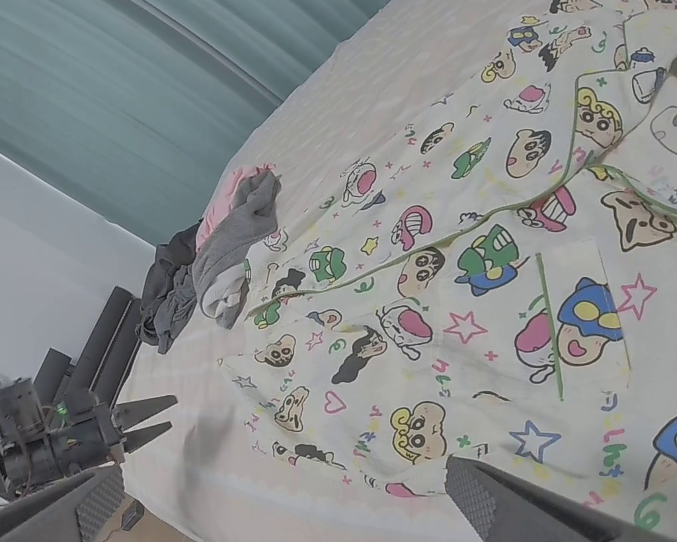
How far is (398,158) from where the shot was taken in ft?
1.330

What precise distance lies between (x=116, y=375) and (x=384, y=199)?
231.2 centimetres

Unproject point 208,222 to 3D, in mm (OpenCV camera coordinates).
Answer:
(-333, -130, 845)

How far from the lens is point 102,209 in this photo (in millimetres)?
2281

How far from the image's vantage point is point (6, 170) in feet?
5.987

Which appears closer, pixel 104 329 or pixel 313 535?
pixel 313 535

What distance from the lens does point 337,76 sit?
0.915 metres

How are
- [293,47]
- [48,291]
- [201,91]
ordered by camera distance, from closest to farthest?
[293,47], [201,91], [48,291]

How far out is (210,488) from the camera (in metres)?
0.325

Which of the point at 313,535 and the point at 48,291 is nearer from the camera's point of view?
the point at 313,535

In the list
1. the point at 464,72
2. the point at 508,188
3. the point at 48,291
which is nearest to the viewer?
the point at 508,188

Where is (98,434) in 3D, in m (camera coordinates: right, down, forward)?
(-0.250, 0.173, 0.281)

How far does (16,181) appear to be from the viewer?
6.158ft

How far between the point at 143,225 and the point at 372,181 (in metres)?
2.564

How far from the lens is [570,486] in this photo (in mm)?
127

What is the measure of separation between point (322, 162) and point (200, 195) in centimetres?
183.5

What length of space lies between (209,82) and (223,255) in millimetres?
1449

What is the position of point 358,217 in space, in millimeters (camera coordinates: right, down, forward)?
(22, -57, 369)

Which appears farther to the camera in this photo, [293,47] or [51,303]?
[51,303]

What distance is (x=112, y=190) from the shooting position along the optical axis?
2.141m

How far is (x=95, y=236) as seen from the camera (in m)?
2.273

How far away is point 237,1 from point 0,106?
71.90 inches

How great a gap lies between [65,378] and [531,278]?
2554mm
